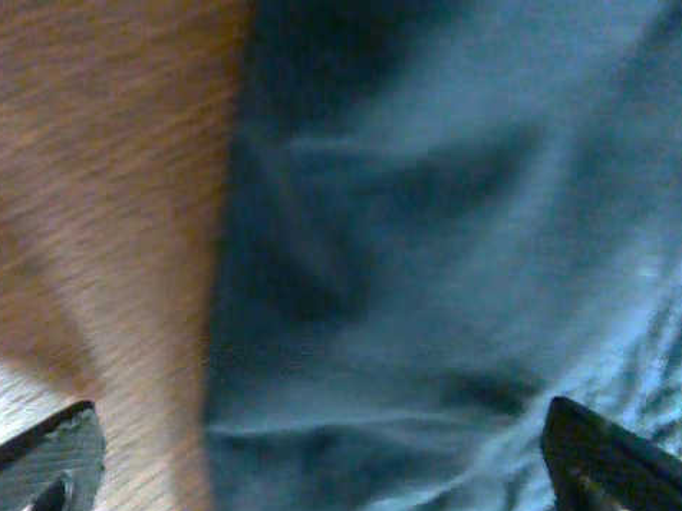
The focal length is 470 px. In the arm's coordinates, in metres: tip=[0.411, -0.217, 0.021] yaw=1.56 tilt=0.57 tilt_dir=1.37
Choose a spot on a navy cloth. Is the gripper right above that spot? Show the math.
Navy cloth: pixel (501, 151)
Spot straight below the gripper: (265, 347)
Gap right in the image ≈ 0.065 m
Gap up in the image ≈ 0.041 m
Image right, in the arm's axes = (cos(yaw), sin(yaw)) = (cos(1.56), sin(1.56)) = (0.011, 1.000)
Image up, in the arm's axes = (-sin(yaw), cos(yaw)) = (-1.000, 0.011)
Move = gap right * image right + gap up * image up = 0.065 * (0.011, 1.000) + 0.041 * (-1.000, 0.011) = (-0.040, 0.065) m
Target = tip + move = (0.411, -0.217) + (-0.040, 0.065) = (0.371, -0.152) m
Distance to move = sqrt((-0.040)^2 + 0.065^2) = 0.076 m
Lined up (within 0.02 m)? 0.076 >= 0.02, so no
